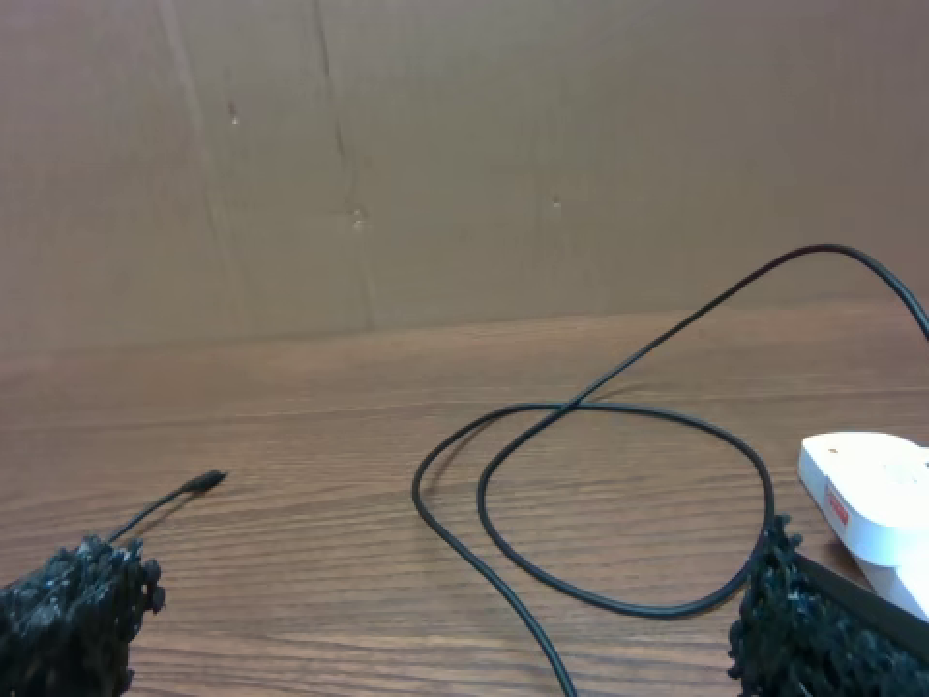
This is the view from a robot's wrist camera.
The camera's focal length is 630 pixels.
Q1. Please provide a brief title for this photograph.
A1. Tabletop Scene from a Robot Gripper

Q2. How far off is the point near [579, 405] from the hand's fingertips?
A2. The distance from the fingertips to the point near [579, 405] is 39.8 cm.

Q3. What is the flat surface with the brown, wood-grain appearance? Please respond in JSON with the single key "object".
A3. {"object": "tabletop"}

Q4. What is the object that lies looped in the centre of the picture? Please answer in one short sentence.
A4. It is a black cable.

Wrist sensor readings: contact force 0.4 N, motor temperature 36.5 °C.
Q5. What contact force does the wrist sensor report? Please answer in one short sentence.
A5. The reported contact force is 0.4 N.

